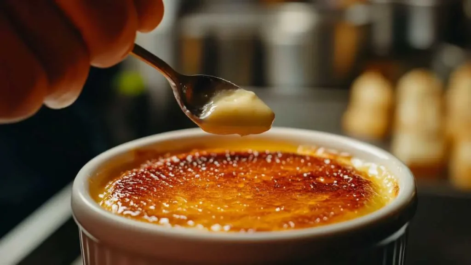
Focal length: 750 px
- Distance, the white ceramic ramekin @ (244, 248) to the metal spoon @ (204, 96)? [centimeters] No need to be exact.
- 7 cm
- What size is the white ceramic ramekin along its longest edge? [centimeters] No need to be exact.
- 8 cm
